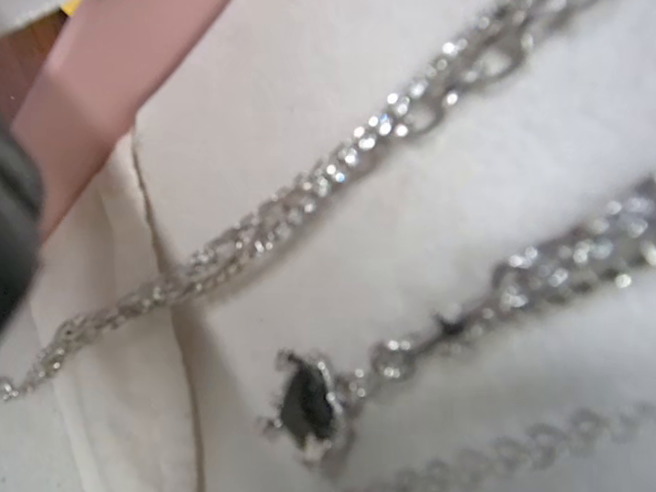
the point at (550, 160) depth estimate (cm):
7.5
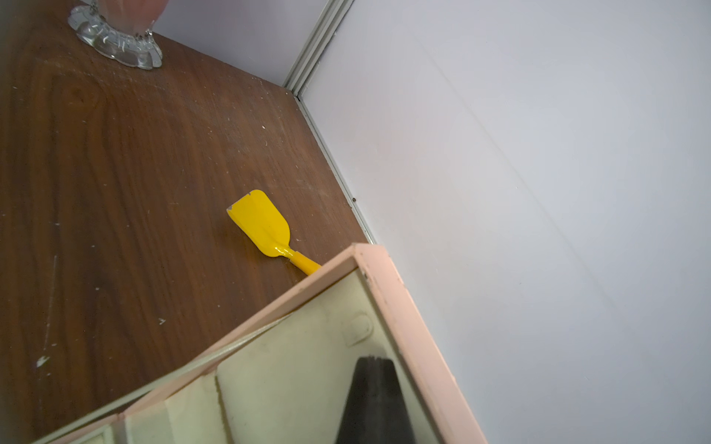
the point at (134, 251) depth estimate (cm):
25.5
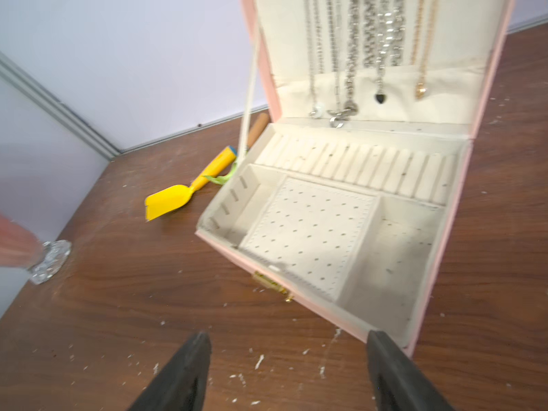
the open jewelry box at (400, 256) depth estimate (cm):
22.5
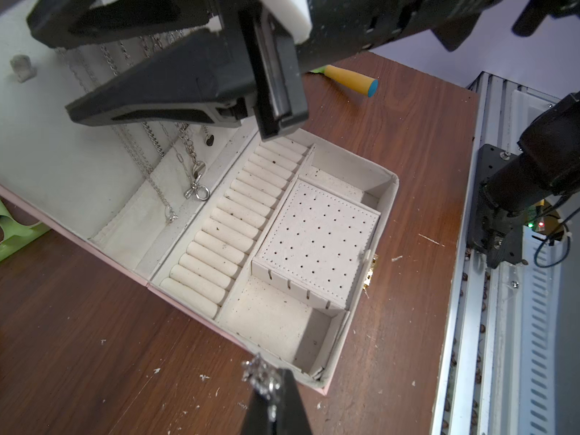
the point at (553, 409) depth estimate (cm):
28.7
